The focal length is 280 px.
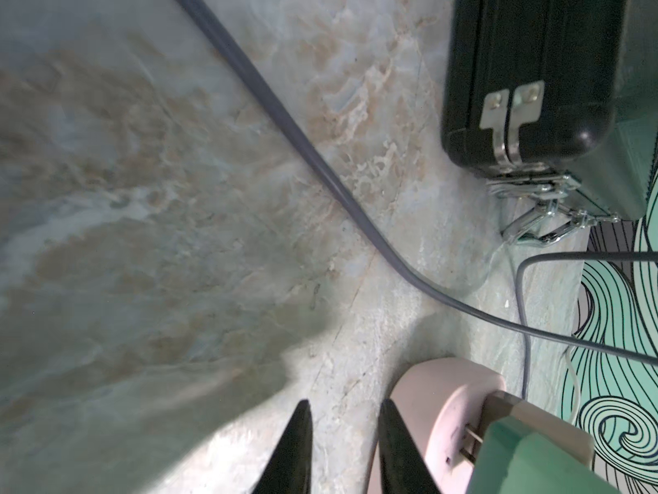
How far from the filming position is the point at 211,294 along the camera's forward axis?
0.279 feet

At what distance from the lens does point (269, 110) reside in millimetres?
88

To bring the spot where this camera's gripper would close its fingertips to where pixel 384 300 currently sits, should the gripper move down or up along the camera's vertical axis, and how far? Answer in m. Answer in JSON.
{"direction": "up", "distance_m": 0.027}

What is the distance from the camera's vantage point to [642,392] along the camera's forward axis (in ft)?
1.335

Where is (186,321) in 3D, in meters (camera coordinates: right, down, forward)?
(-0.041, 0.020, 0.082)

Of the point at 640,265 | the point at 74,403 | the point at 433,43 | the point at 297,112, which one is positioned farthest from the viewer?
the point at 640,265

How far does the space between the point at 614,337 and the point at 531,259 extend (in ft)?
1.205

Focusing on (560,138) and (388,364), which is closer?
(560,138)

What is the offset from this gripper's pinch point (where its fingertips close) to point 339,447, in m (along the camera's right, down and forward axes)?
(-0.001, 0.035, 0.033)

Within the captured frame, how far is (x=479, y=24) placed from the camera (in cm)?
12.5

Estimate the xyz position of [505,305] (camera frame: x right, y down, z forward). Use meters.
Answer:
(0.156, 0.049, 0.233)

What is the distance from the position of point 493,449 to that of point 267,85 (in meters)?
0.166

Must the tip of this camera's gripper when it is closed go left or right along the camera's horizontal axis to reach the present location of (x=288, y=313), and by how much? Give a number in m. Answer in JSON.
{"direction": "left", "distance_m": 0.020}

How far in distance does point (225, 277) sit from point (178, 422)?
0.137 feet

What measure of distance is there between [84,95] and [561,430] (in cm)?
21.0

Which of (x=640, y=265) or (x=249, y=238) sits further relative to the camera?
(x=640, y=265)

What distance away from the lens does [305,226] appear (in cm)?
10.2

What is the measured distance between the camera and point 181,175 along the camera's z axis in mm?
77

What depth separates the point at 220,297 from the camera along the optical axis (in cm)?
8.7

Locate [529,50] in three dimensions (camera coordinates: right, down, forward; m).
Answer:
(0.080, -0.072, 0.106)

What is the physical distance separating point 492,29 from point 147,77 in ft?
0.443

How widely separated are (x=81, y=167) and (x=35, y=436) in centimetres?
5.8

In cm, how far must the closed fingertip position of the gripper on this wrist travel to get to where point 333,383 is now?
2.6

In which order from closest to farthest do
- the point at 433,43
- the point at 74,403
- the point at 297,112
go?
the point at 74,403
the point at 297,112
the point at 433,43

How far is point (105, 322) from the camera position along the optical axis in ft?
0.233

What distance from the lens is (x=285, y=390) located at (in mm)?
105

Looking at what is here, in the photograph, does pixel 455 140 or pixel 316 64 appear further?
pixel 455 140
